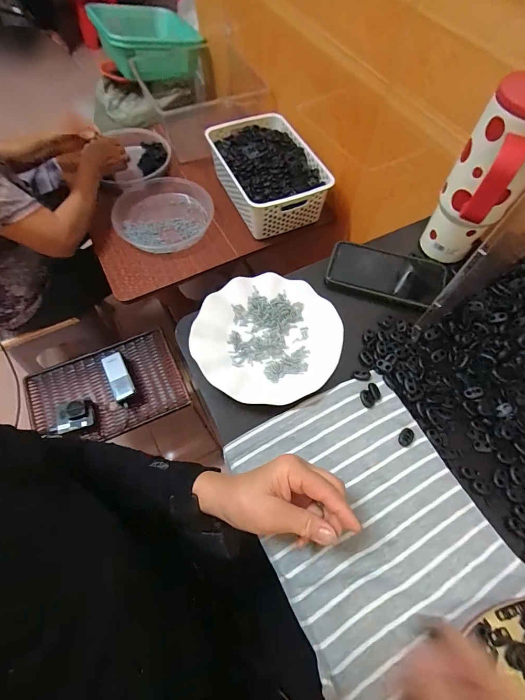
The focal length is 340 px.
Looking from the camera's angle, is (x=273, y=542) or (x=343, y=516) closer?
(x=343, y=516)

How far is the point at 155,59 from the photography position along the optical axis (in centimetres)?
110.9

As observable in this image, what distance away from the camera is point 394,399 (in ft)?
1.34

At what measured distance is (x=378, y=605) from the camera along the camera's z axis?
318mm

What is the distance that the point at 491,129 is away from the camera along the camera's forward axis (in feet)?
1.21

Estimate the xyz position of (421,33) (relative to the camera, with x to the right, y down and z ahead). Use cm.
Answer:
(22.6, -45.0, 48.8)

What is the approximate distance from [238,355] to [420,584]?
1.001 feet

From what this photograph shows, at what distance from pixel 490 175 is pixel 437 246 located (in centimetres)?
15.5

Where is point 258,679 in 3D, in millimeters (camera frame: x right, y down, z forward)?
(-5, 352, 362)

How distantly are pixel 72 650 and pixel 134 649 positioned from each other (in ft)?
0.19

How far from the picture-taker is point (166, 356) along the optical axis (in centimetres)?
93.4

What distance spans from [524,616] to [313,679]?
0.22 m

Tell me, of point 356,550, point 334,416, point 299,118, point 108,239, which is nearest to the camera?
point 356,550

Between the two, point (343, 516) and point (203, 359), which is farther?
point (203, 359)

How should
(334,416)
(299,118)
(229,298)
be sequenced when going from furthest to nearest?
1. (299,118)
2. (229,298)
3. (334,416)

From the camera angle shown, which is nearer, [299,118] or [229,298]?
[229,298]

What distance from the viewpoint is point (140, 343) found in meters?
0.94

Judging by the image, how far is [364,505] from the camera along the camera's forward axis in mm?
359

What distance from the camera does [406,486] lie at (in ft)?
1.21

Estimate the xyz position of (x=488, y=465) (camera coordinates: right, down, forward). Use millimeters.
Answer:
(251, 129, 379)

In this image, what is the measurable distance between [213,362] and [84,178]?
0.75 meters

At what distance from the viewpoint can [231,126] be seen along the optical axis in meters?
0.87

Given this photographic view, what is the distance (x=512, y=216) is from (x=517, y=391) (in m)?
0.22
